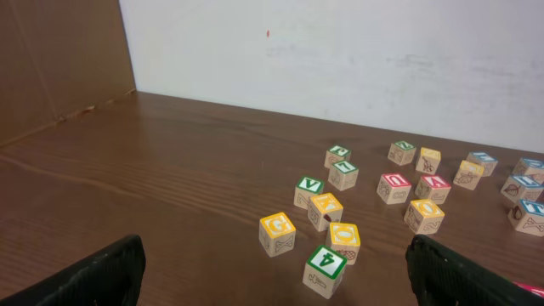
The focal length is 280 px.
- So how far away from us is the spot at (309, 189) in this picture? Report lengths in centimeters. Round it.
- 35 cm.
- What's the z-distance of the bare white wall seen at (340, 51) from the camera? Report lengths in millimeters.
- 546 mm.
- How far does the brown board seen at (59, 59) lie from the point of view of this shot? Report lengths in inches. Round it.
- 20 in.
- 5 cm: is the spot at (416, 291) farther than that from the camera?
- Yes.
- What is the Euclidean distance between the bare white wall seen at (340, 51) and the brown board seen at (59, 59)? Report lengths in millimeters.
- 539 mm.
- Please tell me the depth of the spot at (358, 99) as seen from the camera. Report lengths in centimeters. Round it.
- 58 cm.
